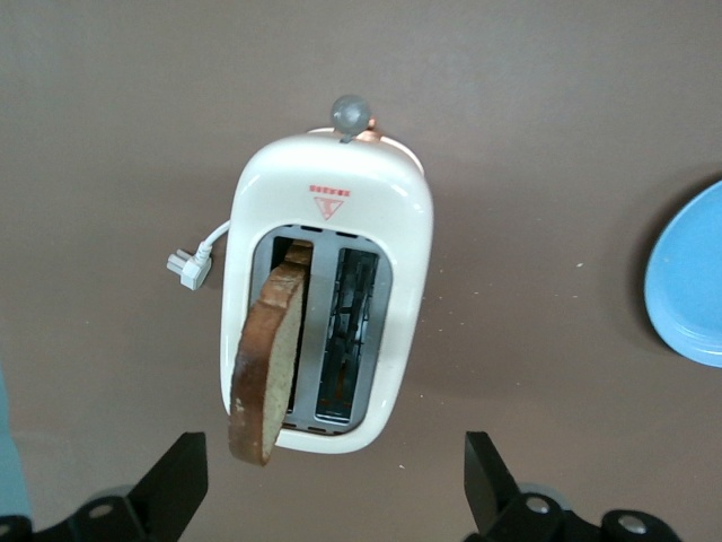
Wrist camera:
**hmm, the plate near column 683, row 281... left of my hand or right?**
Aligning the TCP with the plate near column 683, row 281 requires a shift to the right.

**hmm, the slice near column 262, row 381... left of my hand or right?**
Aligning the TCP with the slice near column 262, row 381 requires a shift to the left.

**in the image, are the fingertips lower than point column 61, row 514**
No.

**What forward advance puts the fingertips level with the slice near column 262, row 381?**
Measured along the approach axis, the fingertips are short of the slice near column 262, row 381 by 5.6cm.

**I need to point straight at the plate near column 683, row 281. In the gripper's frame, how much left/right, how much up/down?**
The alignment correction needed for the plate near column 683, row 281 in the end effector's frame is 32.2cm to the right and 3.3cm up.

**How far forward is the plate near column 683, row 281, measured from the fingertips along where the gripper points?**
To be level with the plate near column 683, row 281, the gripper must still advance 26.5cm.

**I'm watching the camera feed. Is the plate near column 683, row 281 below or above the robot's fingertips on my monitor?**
In the shot, the plate near column 683, row 281 is above the robot's fingertips.

